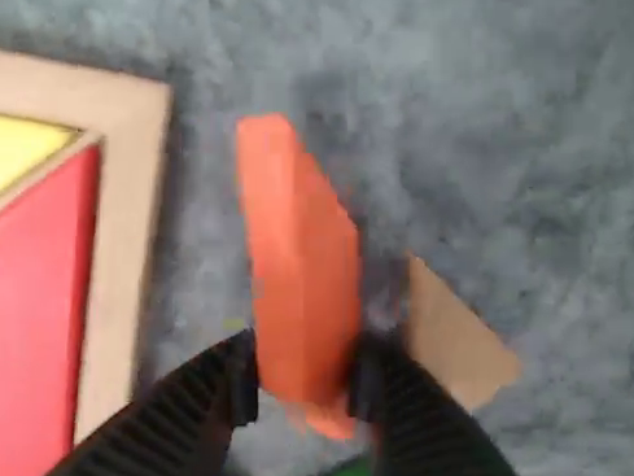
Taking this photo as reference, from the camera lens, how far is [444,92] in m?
0.113

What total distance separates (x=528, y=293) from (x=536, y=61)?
0.046m

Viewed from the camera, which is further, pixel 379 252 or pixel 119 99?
pixel 379 252

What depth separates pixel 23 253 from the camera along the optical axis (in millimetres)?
106

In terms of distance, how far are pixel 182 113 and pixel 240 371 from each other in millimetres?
50

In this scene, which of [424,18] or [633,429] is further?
[633,429]

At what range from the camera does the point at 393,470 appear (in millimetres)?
87

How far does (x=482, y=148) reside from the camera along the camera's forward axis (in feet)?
0.382

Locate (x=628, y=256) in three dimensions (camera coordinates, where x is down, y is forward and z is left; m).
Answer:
(0.004, 0.124, -0.063)

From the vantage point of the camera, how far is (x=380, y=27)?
0.109 m

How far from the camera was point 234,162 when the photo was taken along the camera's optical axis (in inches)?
4.49

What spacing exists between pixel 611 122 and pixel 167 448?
9.9 centimetres

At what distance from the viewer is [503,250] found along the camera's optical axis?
4.83 inches

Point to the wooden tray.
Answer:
(125, 270)

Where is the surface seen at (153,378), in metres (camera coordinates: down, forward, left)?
(0.031, 0.127, 0.036)

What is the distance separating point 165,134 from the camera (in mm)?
106

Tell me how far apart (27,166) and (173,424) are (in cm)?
5.2
